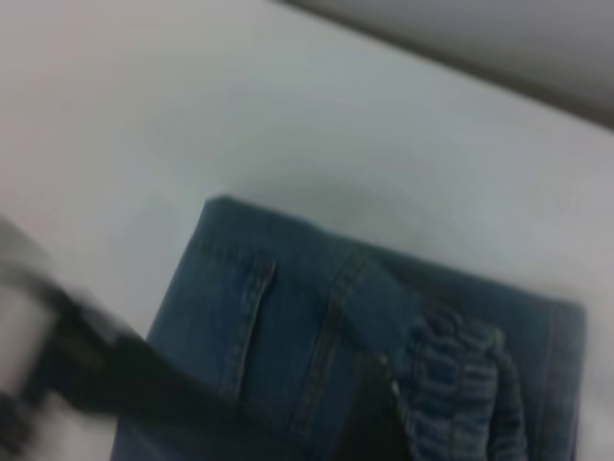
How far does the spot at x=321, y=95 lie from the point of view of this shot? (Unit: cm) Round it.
The depth of the spot at x=321, y=95 is 46 cm.

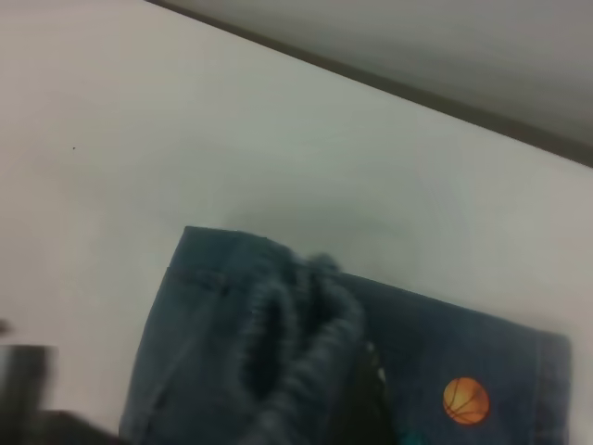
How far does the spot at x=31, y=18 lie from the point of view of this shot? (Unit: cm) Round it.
The depth of the spot at x=31, y=18 is 69 cm.

